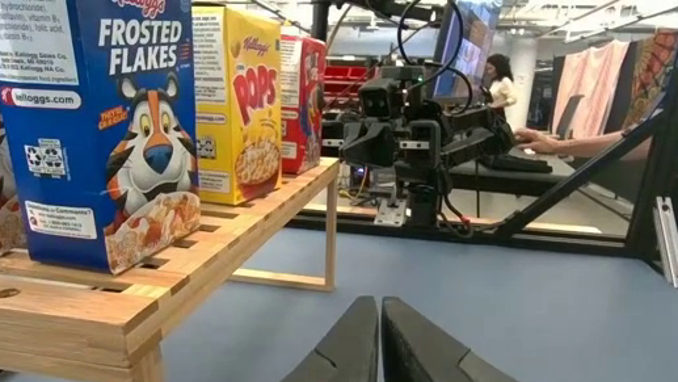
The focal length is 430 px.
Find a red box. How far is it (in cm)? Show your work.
Location: (303, 50)
Edges: (302, 38), (302, 171)
Apparent span = 171 - 38 = 133 px
Actual span ≈ 11.3 cm
Distance from the camera = focal length · actual span / apparent span = 430 · 11.3 / 133 = 36.5 cm
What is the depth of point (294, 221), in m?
0.793
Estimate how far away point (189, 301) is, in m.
0.181
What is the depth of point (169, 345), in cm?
42.2
